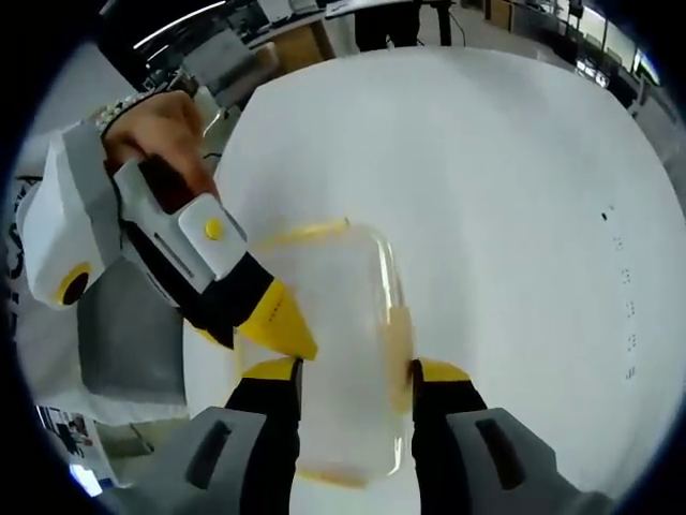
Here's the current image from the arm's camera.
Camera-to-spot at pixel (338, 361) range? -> Roughly 7.4 inches.
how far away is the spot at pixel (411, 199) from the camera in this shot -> That's 8.7 inches.
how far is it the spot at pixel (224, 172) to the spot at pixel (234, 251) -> Looks like 13.3 inches.
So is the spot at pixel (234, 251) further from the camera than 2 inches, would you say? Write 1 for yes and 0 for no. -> 1
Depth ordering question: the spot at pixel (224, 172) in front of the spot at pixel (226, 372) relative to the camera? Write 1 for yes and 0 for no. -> 0
